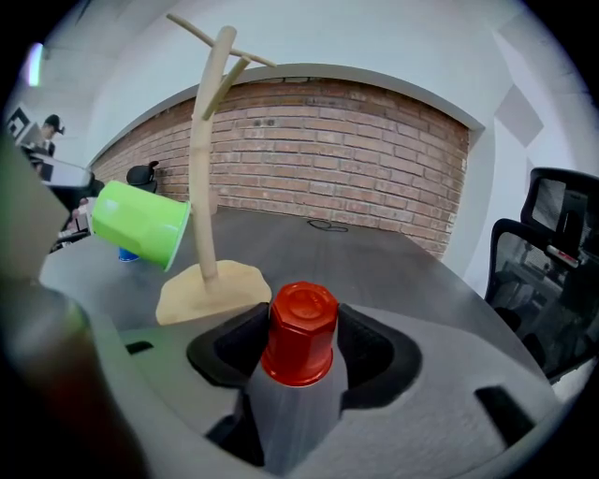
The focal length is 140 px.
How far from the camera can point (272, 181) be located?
657mm

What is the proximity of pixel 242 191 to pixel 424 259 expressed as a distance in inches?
33.12

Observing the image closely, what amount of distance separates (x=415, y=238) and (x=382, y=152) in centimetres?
46.3

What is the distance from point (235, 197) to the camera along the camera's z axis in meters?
0.71

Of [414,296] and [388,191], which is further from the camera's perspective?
[388,191]

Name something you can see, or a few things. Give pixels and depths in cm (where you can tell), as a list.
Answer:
- green cup [140,222]
- red cup [300,332]: 7.8 cm
- mug tree [204,168]: 11.5 cm

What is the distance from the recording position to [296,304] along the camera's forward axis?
9.4 cm

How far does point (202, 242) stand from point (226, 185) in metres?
0.69

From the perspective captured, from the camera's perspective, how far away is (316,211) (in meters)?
0.67

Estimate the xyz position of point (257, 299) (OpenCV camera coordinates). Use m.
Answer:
(-0.056, 0.087, 0.172)

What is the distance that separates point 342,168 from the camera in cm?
59.0

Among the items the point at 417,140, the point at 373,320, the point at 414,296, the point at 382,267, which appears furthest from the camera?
the point at 417,140

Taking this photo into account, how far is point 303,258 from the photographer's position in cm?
31.4

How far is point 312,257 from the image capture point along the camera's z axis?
1.054ft

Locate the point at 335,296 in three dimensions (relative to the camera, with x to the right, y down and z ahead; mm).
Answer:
(56, 99, 211)

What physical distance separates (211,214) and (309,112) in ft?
2.11

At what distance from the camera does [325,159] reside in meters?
0.59

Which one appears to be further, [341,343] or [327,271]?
[327,271]
